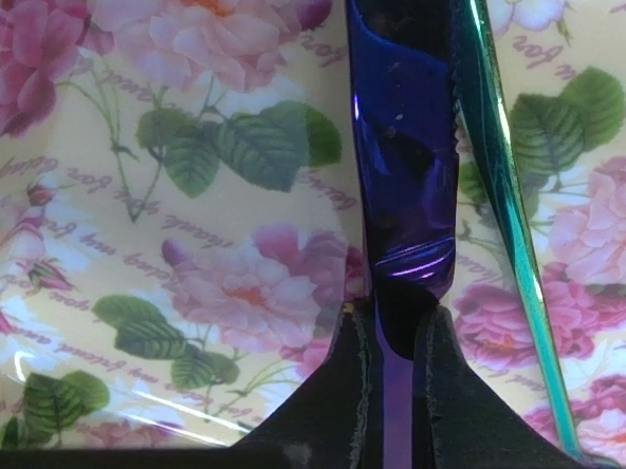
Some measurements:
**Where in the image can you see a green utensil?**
(x=502, y=217)

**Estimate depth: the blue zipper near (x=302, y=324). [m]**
blue zipper not found

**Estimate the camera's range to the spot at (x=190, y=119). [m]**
0.128

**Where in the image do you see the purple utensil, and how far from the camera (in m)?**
(x=401, y=122), 0.111 m

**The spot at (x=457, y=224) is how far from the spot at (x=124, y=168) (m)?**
0.065

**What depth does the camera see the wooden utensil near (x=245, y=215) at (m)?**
not in view

